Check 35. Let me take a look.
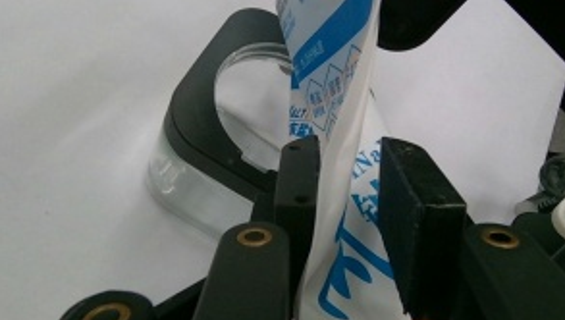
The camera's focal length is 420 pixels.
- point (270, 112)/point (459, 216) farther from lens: point (270, 112)
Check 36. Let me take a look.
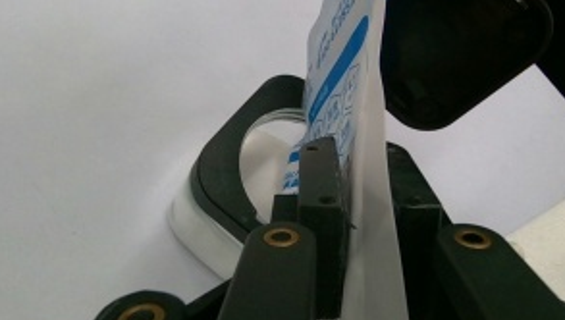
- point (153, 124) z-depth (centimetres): 24
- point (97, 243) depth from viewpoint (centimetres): 21
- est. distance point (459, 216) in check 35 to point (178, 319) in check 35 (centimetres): 5
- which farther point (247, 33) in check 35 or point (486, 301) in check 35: point (247, 33) in check 35
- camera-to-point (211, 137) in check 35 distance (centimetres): 15
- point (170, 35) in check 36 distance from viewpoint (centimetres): 27
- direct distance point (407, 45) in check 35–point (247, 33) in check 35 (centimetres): 7
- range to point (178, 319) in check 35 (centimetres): 7
